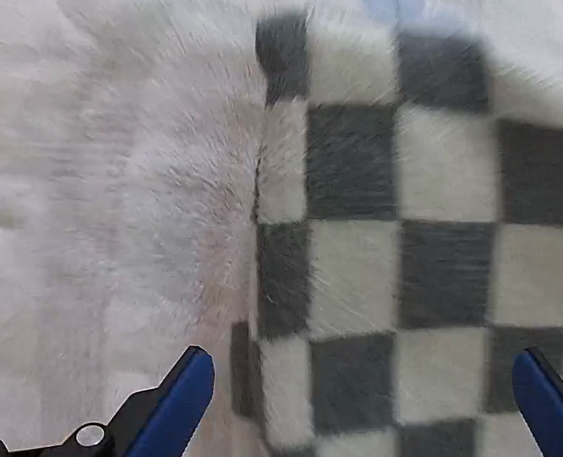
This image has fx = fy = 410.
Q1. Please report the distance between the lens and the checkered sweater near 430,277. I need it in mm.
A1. 147 millimetres

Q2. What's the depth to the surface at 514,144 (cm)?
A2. 14.0 centimetres

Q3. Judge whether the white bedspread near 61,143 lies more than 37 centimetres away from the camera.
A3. No

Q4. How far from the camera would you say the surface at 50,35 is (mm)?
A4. 249 millimetres

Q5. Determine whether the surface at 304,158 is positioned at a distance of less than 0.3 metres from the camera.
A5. Yes

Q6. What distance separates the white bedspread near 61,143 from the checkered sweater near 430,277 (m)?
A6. 0.236 metres

